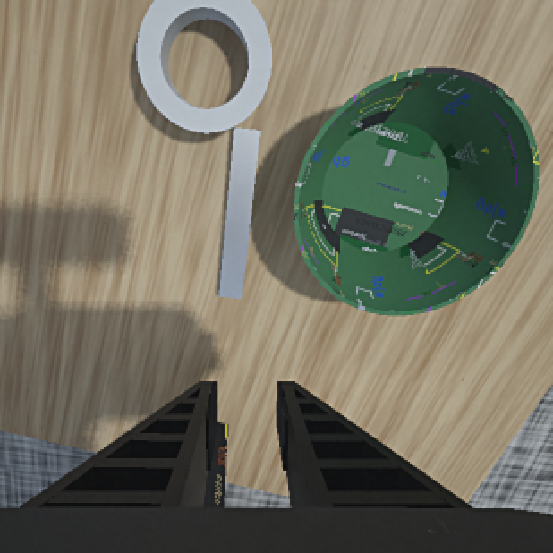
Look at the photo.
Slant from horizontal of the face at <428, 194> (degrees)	0
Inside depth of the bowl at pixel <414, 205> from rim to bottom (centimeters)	4
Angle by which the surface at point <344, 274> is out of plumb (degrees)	23
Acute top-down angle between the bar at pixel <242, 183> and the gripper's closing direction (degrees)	84
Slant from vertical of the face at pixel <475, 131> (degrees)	25
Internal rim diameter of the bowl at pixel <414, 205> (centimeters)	8
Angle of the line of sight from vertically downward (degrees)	20
